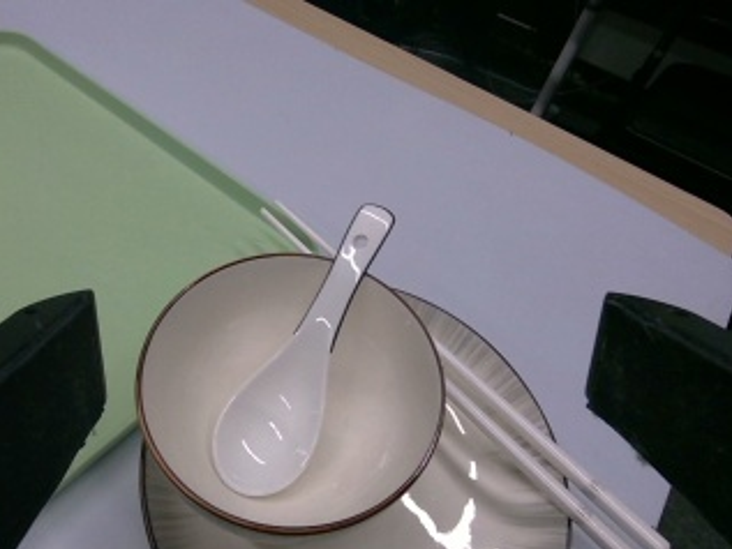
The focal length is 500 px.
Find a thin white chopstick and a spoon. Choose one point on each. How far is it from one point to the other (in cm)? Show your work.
Thin white chopstick: pixel (620, 513), depth ~ 21.0 cm
Spoon: pixel (271, 420), depth ~ 21.5 cm
Gap in the image plane ~ 15.3 cm
Depth gap = 21.5 - 21.0 = 0.5 cm
Straight-line distance = sqrt(gap in the image plane**2 + depth gap**2) = sqrt(15.3**2 + 0.5**2) = 15.3 cm
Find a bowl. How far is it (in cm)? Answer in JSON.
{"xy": [229, 319], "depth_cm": 22.5}
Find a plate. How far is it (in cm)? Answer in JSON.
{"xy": [474, 508], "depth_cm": 22.4}
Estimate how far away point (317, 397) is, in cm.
21.6
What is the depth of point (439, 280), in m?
0.316
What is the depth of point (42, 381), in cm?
6.9
